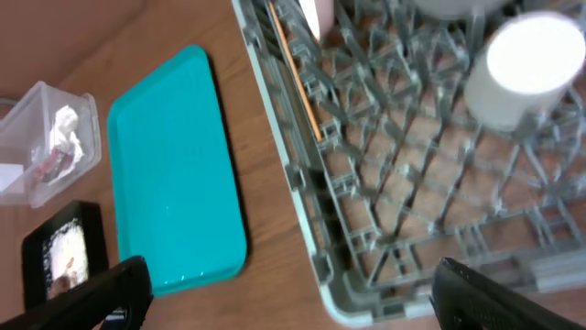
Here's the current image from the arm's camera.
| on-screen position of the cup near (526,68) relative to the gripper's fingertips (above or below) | above |
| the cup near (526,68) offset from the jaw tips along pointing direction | 6.0 in |
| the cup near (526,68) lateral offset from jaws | right 6.7 in |
